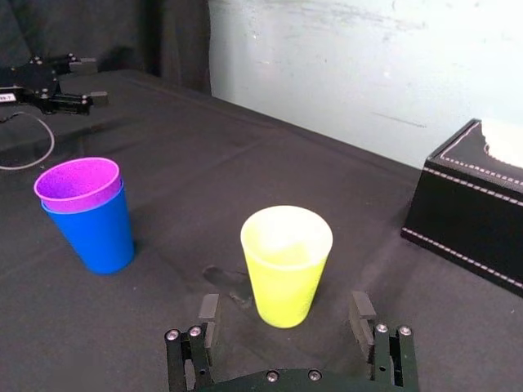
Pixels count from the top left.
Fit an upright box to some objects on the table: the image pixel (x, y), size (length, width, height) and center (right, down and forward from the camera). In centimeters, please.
- yellow cup: [287, 249]; [6.1, 6.0, 8.3]; [1.8, 6.1, 24.7] cm

